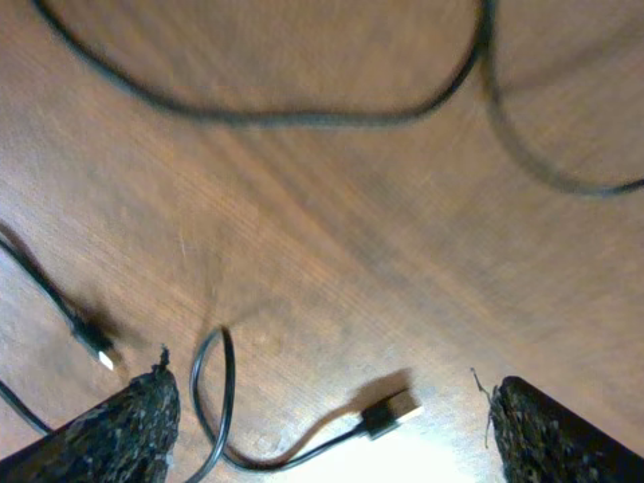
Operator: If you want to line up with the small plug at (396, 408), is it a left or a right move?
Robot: Right
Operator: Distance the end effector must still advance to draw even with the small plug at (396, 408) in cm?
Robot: About 8.9 centimeters
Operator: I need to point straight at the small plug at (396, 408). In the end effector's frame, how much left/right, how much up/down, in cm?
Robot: 2.6 centimeters right, then 9.9 centimeters down
